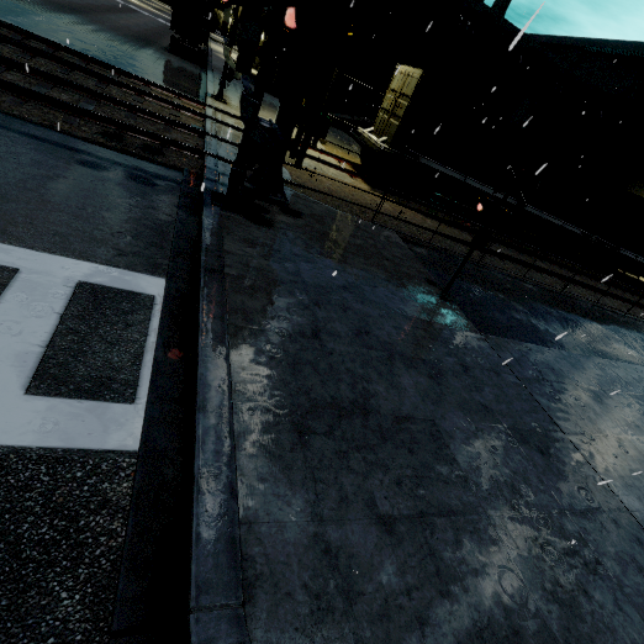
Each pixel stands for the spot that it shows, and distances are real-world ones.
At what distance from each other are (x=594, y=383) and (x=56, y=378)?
9.13 meters

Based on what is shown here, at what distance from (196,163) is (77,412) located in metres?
7.88

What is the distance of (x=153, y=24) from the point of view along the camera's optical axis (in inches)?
1558

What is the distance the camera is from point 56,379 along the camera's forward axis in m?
3.64

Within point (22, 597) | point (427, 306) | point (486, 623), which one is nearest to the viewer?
point (22, 597)

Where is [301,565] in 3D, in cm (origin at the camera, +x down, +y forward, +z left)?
(176, 279, 14)

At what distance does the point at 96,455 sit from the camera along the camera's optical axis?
3194mm

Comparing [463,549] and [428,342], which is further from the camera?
[428,342]

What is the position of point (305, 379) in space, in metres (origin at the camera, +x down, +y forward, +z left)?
(0.66, 4.51, 0.18)

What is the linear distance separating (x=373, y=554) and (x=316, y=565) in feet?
1.67

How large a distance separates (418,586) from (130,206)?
691 cm

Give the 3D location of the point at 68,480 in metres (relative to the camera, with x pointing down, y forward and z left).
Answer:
(1.18, 2.97, 1.87)

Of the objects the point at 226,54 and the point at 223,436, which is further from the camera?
the point at 226,54

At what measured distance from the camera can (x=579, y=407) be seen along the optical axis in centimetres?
667

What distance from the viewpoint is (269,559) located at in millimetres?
2745

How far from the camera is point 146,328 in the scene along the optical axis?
15.1 ft

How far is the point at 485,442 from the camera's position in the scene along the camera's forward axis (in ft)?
15.8

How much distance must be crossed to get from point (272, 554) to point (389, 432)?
1.94m

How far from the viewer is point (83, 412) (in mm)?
3463

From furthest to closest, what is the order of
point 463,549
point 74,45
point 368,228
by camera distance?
point 74,45 → point 368,228 → point 463,549

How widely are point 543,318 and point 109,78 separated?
581 inches

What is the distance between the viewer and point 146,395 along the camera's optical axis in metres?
3.85

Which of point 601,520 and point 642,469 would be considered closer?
point 601,520
